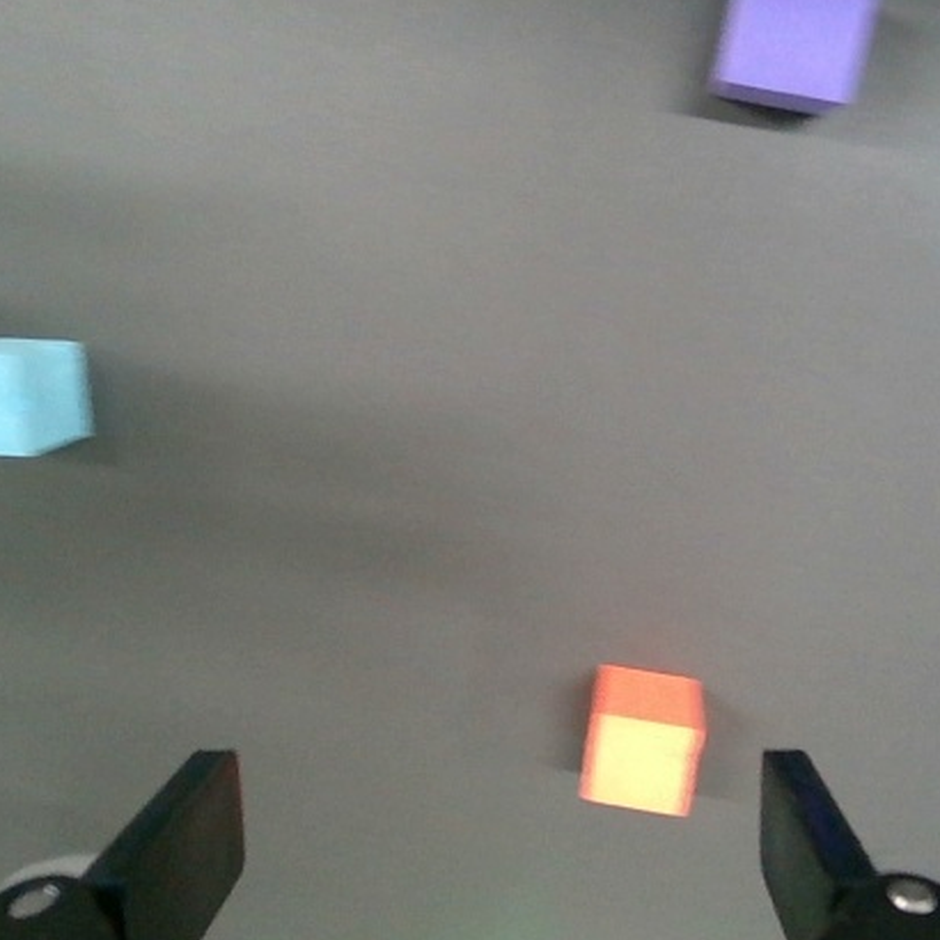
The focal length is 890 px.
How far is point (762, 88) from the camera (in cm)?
43.3
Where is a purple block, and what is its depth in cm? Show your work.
Position in the image: (796, 24)
Opposite edges: (725, 18), (868, 50)
Span in pixels = sqrt((868 - 725)**2 + (50 - 18)**2) = 147 px
Physical span ~ 7.0 cm
Depth = focal length * physical span / span in pixels = 890 * 7.0 / 147 = 42.4 cm
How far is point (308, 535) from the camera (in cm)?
58.2
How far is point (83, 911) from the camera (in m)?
0.109
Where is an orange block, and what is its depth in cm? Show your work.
Position in the image: (643, 737)
Opposite edges: (634, 811), (655, 672)
Span in pixels = sqrt((655 - 634)**2 + (811 - 672)**2) = 141 px
Physical span ~ 8.6 cm
Depth = focal length * physical span / span in pixels = 890 * 8.6 / 141 = 54.3 cm
